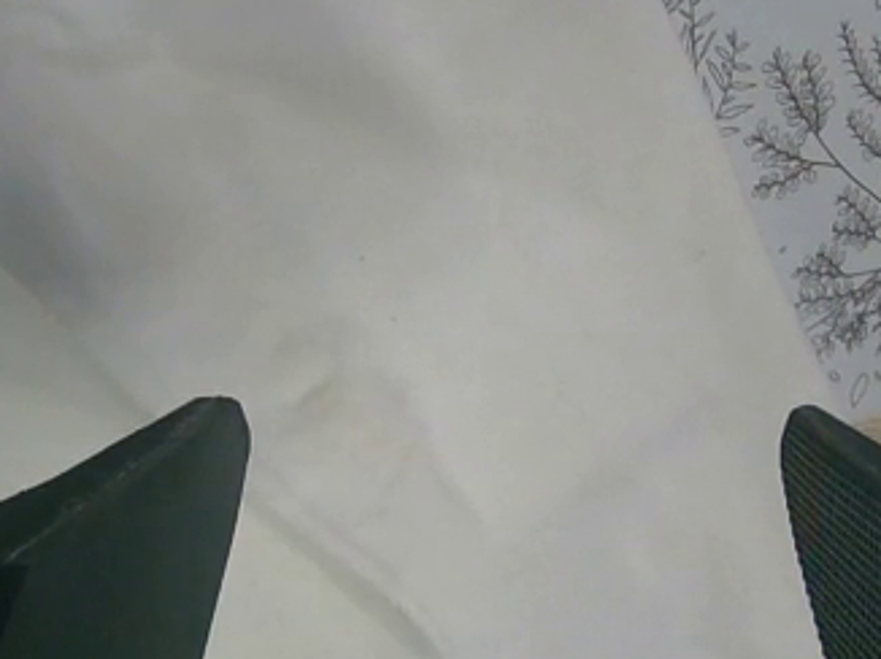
Query: Would the fingertips overshoot the cloth at <268, 33> if the gripper advanced 4.2 cm? Return a boolean.
Result: false
Query: Please say which way the cloth at <268, 33> must be moved horizontally for it to be centred in this photo.
Result: right
